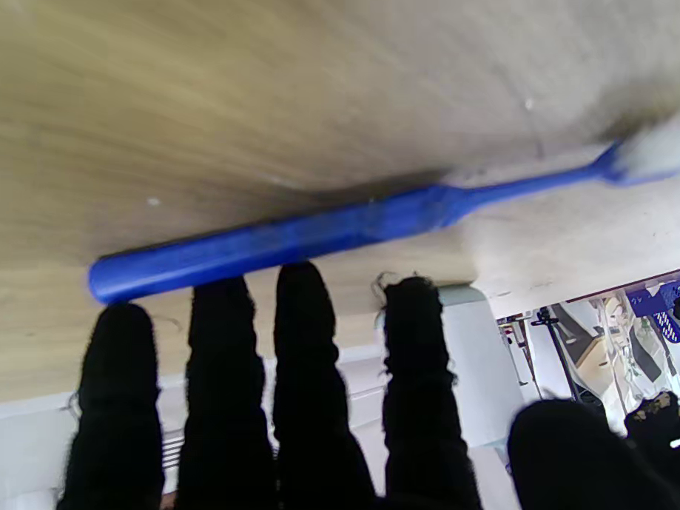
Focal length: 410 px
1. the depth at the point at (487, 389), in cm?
The camera is 29.0 cm from the point at (487, 389).
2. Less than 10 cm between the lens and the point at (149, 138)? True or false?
True.
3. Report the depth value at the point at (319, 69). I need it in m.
It's roughly 0.071 m from the lens.
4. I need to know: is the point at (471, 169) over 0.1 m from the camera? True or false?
True.
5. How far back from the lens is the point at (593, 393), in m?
About 1.276 m.
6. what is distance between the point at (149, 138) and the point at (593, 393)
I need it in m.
Around 1.532 m, point to point.
